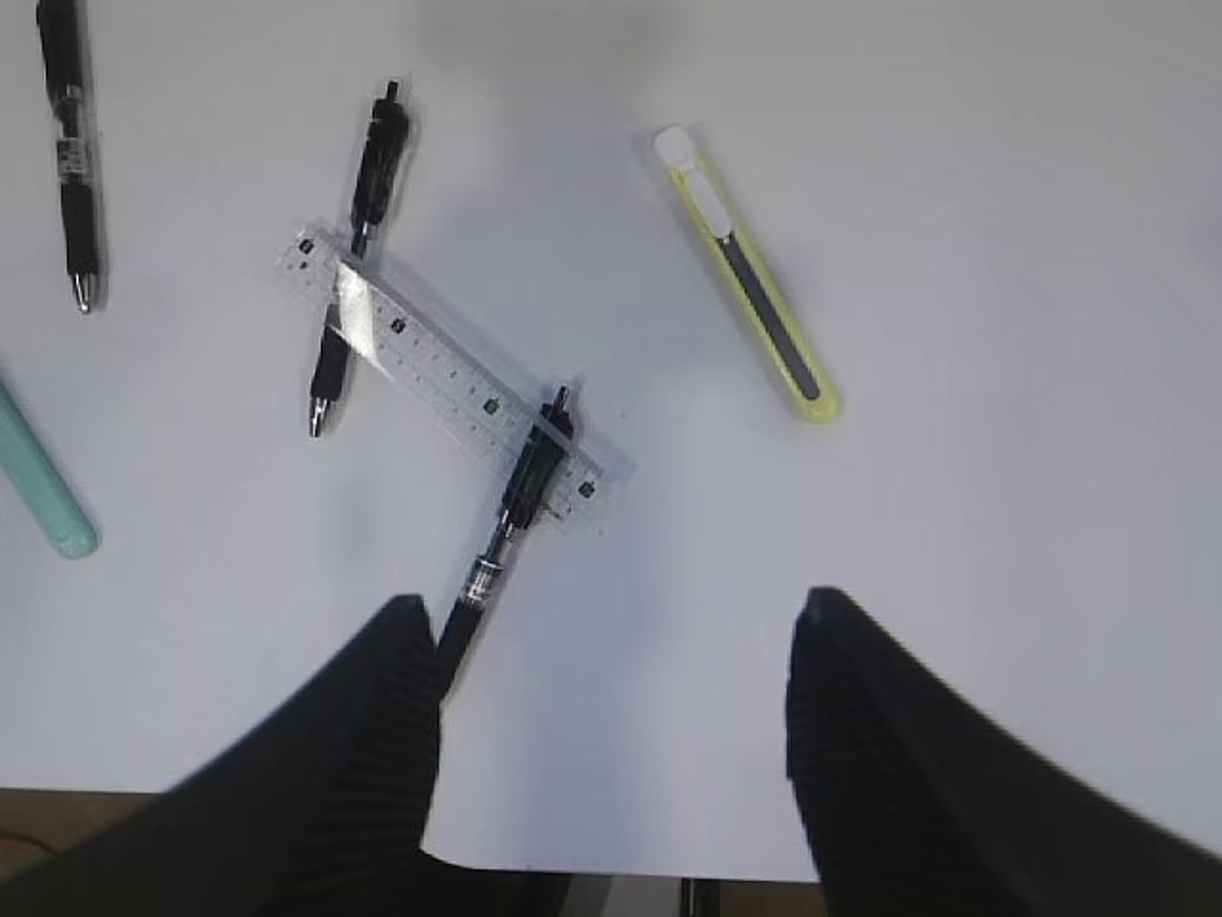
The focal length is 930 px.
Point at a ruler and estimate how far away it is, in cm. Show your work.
Pixel: (392, 325)
Endpoints: (296, 238), (600, 506)
Apparent size = √((600 - 296)² + (506 - 238)²) = 405 px
Actual size ≈ 16.2 cm
Depth = focal length · actual size / apparent size = 930 · 16.2 / 405 = 37.2 cm
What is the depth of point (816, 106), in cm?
36.6
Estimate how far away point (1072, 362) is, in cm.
35.1
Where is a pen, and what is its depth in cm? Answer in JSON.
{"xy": [62, 52], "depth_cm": 39.7}
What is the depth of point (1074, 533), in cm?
34.9
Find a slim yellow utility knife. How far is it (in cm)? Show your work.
Pixel: (745, 272)
Endpoints: (665, 128), (827, 421)
Apparent size = √((827 - 665)² + (421 - 128)²) = 335 px
Actual size ≈ 12.8 cm
Depth = focal length · actual size / apparent size = 930 · 12.8 / 335 = 35.5 cm
